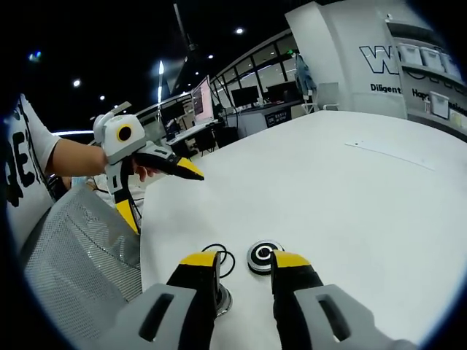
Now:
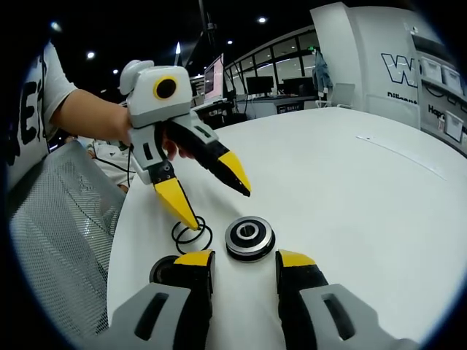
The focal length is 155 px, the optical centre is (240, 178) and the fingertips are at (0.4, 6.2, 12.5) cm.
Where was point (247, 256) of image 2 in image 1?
[265, 272]
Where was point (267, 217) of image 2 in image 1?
[276, 237]
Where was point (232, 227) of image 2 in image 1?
[252, 250]
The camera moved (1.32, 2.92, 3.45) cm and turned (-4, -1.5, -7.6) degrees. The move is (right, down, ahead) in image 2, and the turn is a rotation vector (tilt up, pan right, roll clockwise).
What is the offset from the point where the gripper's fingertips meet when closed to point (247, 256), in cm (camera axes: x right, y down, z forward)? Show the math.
Same point in image 1: (265, 272)
Lens distortion: too large to triangulate
Estimated depth: about 11.6 cm
Right of the camera: about 0.6 cm
Down from the camera: about 6.5 cm
Offset = (right, down, depth) - fingertips = (0.6, 6.5, 11.6) - (0.4, 6.2, 12.5) = (0.2, 0.3, -0.9) cm
Between the fingers? yes
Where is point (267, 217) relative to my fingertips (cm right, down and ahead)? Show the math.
Same point in image 1: (276, 237)
Lens distortion: too large to triangulate
Estimated depth: about 16.4 cm
Right of the camera: about 3.0 cm
Down from the camera: about 4.3 cm
Offset = (right, down, depth) - fingertips = (3.0, 4.3, 16.4) - (0.4, 6.2, 12.5) = (2.6, -1.9, 3.9) cm
Between the fingers? no
